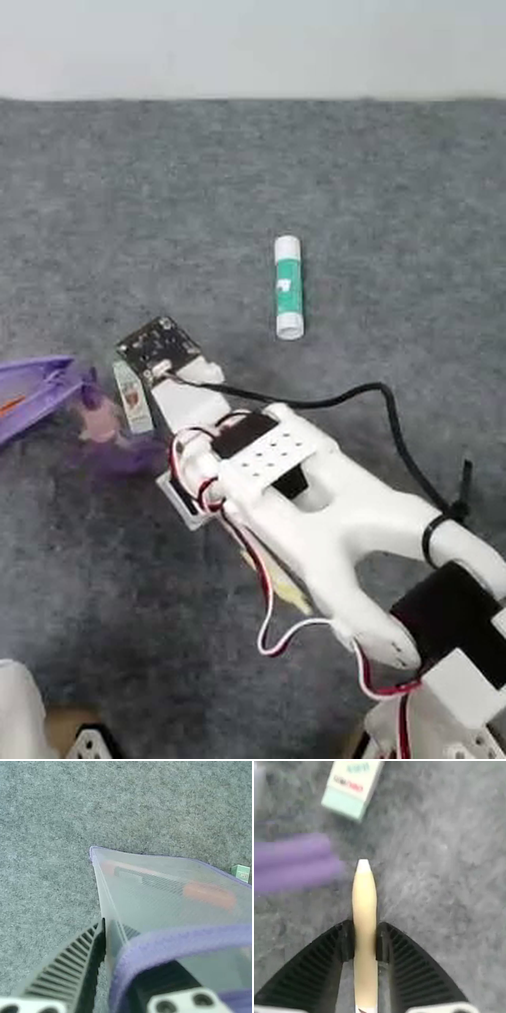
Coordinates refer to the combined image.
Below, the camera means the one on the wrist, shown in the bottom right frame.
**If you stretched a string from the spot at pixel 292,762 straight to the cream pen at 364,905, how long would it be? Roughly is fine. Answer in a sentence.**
The distance of the spot at pixel 292,762 from the cream pen at 364,905 is about 7 centimetres.

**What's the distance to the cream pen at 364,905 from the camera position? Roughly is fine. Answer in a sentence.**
As far as I can tell, the cream pen at 364,905 is 12 centimetres from the camera.

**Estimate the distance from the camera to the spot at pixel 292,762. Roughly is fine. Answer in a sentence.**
The camera sees the spot at pixel 292,762 at a depth of 11 centimetres.

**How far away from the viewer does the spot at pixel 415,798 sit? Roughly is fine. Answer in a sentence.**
From the viewpoint of this photo, the spot at pixel 415,798 is 12 centimetres away.

